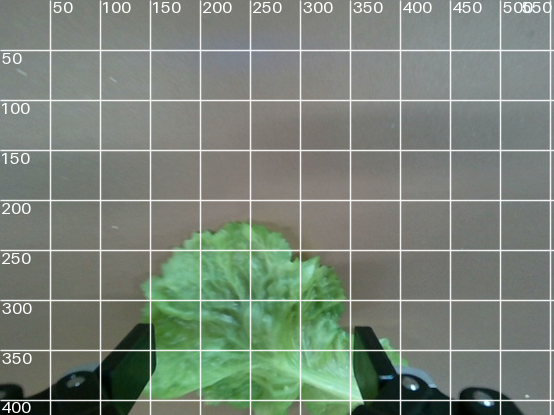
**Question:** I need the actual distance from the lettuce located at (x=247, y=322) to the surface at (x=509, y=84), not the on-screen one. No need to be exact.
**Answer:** 18 cm or so.

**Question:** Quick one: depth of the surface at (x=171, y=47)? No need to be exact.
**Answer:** Estimated at 16 cm.

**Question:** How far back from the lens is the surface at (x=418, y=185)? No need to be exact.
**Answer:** It's about 18 cm away.

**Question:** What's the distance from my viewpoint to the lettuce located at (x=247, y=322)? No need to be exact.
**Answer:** That's 18 cm.

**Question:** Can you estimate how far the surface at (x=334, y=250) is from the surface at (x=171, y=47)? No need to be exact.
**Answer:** I'd say 13 cm.

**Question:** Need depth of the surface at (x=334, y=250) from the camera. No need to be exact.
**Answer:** It's about 19 cm away.

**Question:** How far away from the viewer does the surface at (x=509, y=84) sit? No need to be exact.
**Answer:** Somewhere near 17 cm.

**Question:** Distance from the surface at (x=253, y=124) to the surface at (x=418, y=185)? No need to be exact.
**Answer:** Close to 9 cm.

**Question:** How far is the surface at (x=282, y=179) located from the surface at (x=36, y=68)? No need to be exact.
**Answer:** It's about 12 cm.

